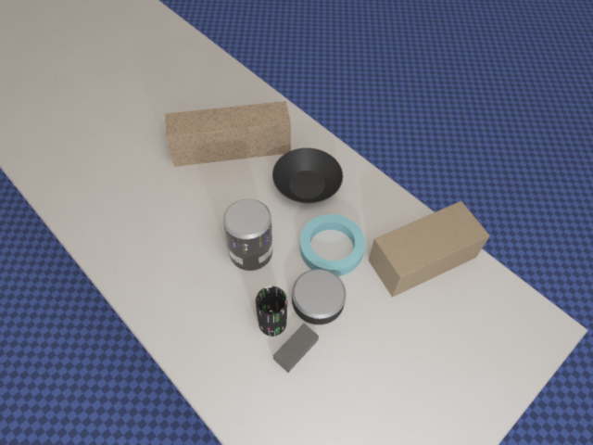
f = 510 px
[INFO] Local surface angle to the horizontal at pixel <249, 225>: 0°
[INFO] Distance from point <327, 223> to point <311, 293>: 144 millimetres
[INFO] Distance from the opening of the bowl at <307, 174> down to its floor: 29 millimetres
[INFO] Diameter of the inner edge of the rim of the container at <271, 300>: 42 millimetres
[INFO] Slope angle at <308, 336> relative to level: 1°
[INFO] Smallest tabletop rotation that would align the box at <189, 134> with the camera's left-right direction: 10°
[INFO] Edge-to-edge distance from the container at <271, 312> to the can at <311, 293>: 16 millimetres
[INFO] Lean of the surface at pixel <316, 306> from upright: 90°
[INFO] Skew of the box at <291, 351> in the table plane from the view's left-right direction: 48°
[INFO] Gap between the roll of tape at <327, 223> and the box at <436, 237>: 11 millimetres
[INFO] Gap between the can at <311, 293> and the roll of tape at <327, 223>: 5 millimetres
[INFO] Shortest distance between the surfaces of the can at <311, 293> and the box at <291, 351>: 9 millimetres
